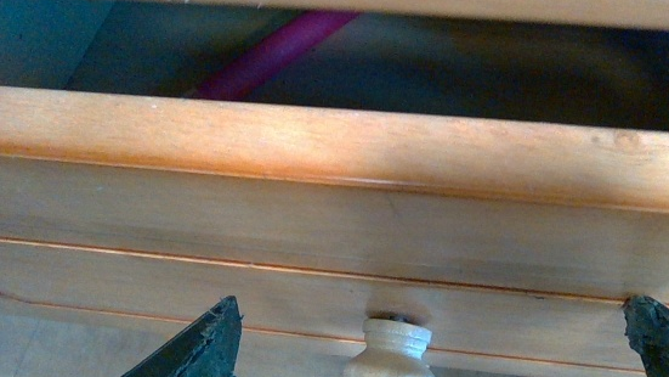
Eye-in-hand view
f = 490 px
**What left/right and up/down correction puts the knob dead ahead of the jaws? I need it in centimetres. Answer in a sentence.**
You'd go 0.8 centimeters left and 2.1 centimeters down.

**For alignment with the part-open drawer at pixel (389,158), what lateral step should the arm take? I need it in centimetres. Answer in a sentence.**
My estimate is 0.8 centimeters left.

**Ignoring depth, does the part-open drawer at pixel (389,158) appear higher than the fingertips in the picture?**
Yes.

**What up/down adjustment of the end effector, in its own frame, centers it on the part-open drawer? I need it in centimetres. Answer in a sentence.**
I'd say 4.0 centimeters up.

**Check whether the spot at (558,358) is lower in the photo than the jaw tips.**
Yes.

